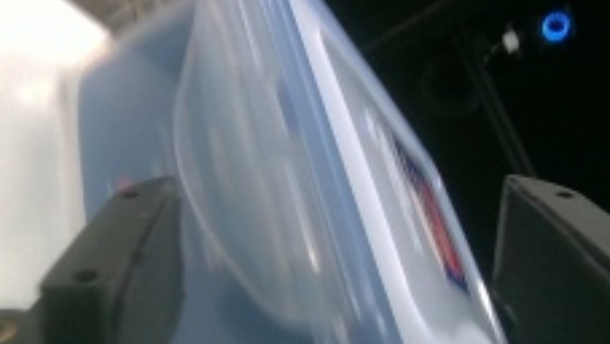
**Question:** how far apart pixel (x=372, y=248) and pixel (x=243, y=47)
In cm, please.
**Answer:** About 3.9 cm apart.

**Question:** From the camera, how far is pixel (x=560, y=331) (cm)?
**Answer:** It's roughly 8.1 cm from the lens.

**Question:** Which is the far one, pixel (x=546, y=84) or pixel (x=243, y=47)?
**Answer:** Pixel (x=546, y=84), it's more distant.

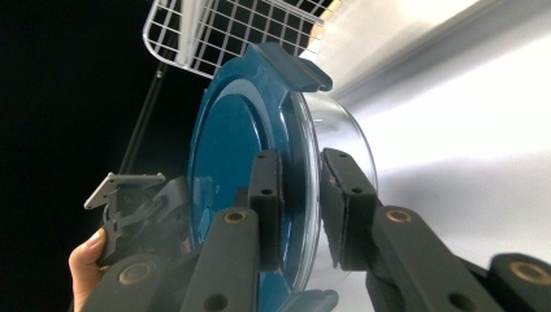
**Question:** how far apart pixel (x=57, y=254) and pixel (x=189, y=86)
In cm, please.
**Answer:** About 85.1 cm apart.

**Question:** From the camera, how far is pixel (x=189, y=86) (cm)?
**Answer:** It's roughly 131.5 cm from the lens.

